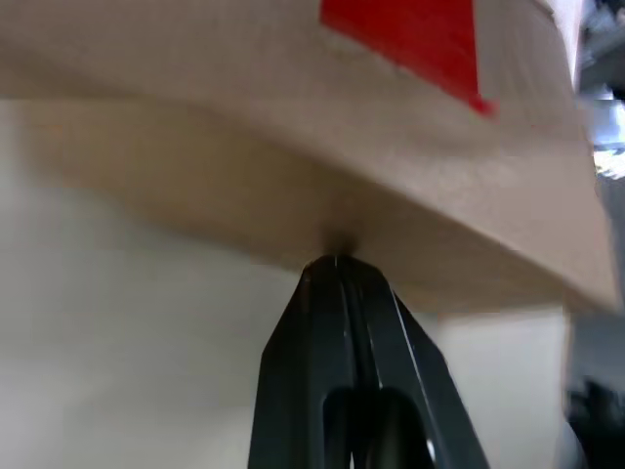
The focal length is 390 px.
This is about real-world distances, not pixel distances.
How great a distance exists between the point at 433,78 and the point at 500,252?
40 millimetres

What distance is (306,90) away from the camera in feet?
0.209

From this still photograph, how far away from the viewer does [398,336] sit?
0.064 meters

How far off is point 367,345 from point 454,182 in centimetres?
3.6

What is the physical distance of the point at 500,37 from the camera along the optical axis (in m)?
0.109

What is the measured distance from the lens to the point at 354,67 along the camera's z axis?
7.1 cm

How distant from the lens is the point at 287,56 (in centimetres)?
6.4

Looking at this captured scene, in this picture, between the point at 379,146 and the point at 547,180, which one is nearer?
the point at 379,146

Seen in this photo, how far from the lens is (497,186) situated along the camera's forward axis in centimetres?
8.3

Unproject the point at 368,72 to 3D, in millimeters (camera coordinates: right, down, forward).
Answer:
(11, -31, 72)

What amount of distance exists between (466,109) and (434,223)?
0.031m

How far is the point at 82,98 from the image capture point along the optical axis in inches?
2.79

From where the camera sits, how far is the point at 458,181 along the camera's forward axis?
7.6 centimetres

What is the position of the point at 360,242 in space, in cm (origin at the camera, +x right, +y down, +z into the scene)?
(1.1, 0.2, 8.8)

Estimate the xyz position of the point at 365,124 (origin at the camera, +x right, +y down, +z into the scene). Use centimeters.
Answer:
(0.9, -2.0, 6.8)

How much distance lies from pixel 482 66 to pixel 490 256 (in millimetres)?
51

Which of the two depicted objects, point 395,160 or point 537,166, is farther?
point 537,166

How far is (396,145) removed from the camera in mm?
70

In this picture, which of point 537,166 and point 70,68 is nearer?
point 70,68

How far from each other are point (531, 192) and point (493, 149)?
1.5 cm

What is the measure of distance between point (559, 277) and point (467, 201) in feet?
0.106
